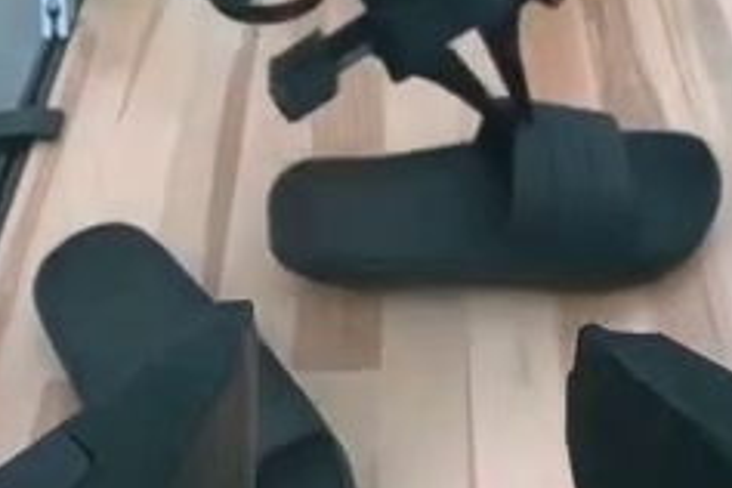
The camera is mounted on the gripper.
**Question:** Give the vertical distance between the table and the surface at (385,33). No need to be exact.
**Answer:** approximately 14 cm

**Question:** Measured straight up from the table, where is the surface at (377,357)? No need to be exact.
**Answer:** approximately 0 cm

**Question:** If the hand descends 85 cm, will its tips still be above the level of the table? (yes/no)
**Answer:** no

